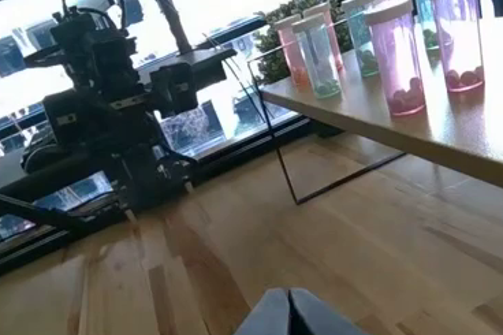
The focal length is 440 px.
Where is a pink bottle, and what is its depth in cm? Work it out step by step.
Pixel: (388, 17)
Edge pixels: (377, 58), (416, 53)
Size in pixels = √((416 - 377)² + (58 - 53)²) = 39 px
Actual size ≈ 2.2 cm
Distance from the camera = focal length × actual size / size in pixels = 440 × 2.2 / 39 = 24.8 cm
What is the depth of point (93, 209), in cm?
76.8
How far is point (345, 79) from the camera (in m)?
0.391
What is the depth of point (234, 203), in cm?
62.7
